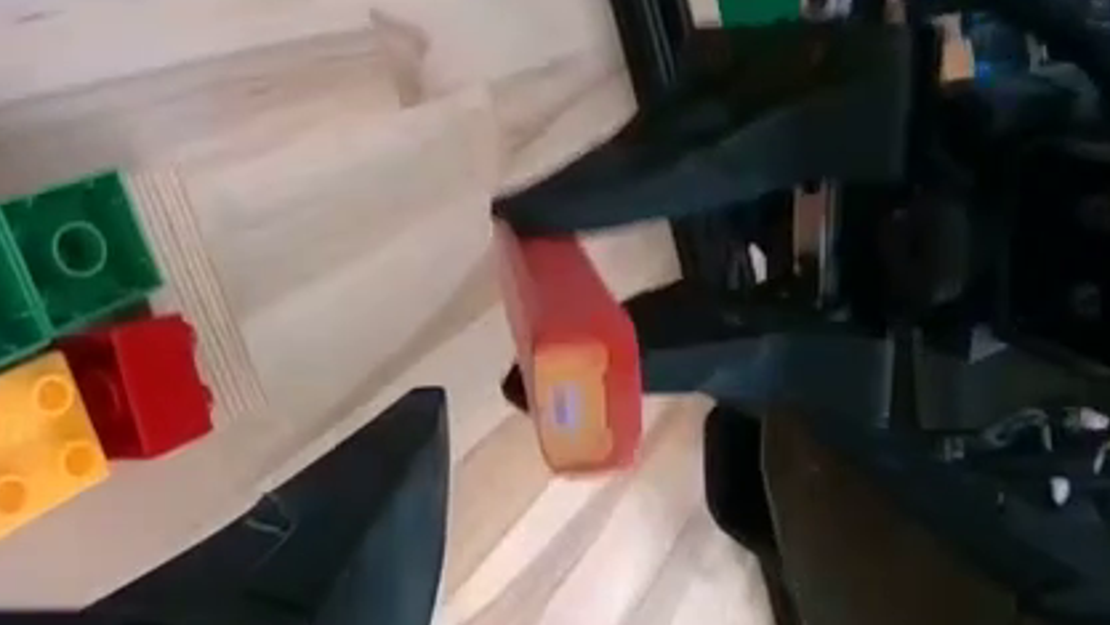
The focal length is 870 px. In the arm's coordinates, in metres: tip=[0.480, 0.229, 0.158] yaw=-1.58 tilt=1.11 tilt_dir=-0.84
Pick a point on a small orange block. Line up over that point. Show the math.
Small orange block: at (6, 432)
Going straight down, the gripper lands at: (33, 471)
Error right in the image ≈ -0.007 m
Error up in the image ≈ 0.008 m
Image right, in the arm's axes = (cos(yaw), sin(yaw)) = (cos(-1.58), sin(-1.58)) = (-0.009, -1.000)
Image up, in the arm's axes = (-sin(yaw), cos(yaw)) = (1.000, -0.009)
Move = error right * image right + error up * image up = -0.007 * (-0.009, -1.000) + 0.008 * (1.000, -0.009) = (0.008, 0.007) m
New position = tip + move = (0.480, 0.229) + (0.008, 0.007) = (0.488, 0.236) m
Distance to move = sqrt(0.008^2 + 0.007^2) = 0.011 m
Lined up before moving (within 0.02 m)? 0.011 < 0.02, so yes
